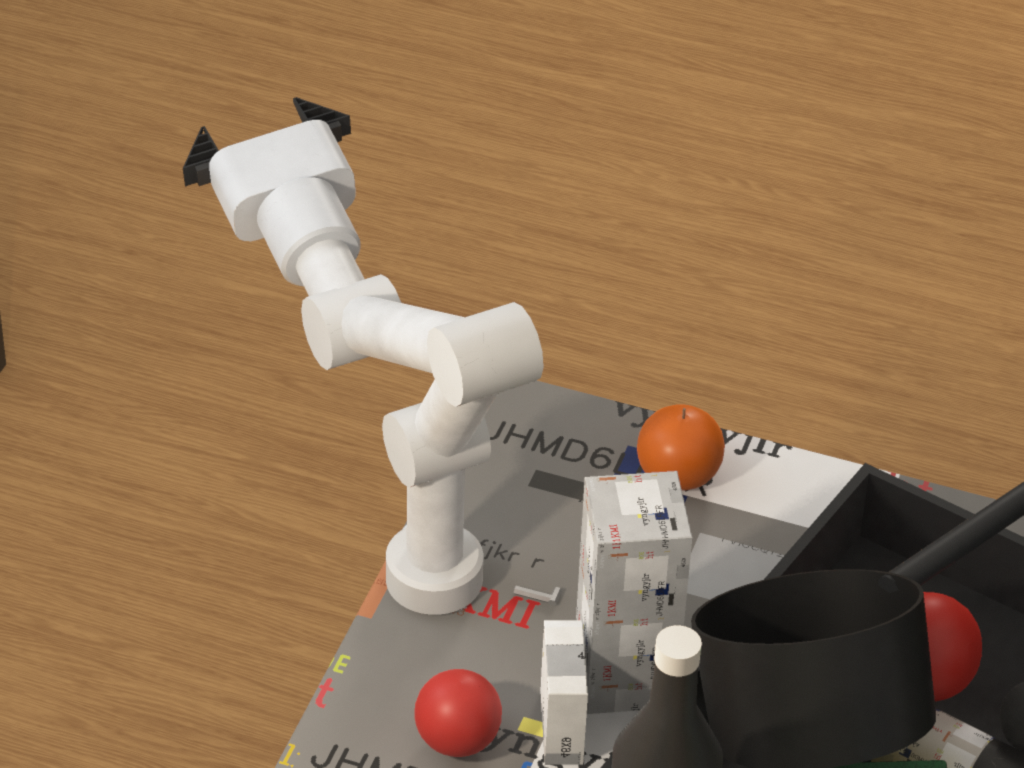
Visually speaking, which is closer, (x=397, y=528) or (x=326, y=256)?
(x=326, y=256)

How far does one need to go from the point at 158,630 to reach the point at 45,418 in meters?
0.376

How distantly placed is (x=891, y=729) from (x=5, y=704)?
1420mm

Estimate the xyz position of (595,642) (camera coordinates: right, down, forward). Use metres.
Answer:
(0.063, 0.196, 2.319)

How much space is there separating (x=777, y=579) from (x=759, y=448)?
12.04 inches

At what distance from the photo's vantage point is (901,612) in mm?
2271

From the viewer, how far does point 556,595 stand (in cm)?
245.8

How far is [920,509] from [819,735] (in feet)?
1.152

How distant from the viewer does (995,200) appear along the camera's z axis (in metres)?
4.015

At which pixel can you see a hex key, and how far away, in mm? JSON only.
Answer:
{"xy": [539, 595], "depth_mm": 2458}

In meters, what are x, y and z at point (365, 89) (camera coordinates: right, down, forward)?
(-0.198, -0.399, 4.153)

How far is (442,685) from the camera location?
230.7 centimetres

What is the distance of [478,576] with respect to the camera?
2.445 meters

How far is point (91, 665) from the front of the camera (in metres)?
3.375

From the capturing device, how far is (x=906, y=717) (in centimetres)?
218.3

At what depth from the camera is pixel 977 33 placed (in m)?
4.286

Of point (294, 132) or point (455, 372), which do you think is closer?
point (455, 372)

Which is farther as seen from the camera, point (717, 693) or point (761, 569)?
point (761, 569)

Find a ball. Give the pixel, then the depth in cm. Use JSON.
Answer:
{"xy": [458, 713], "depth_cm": 229.5}
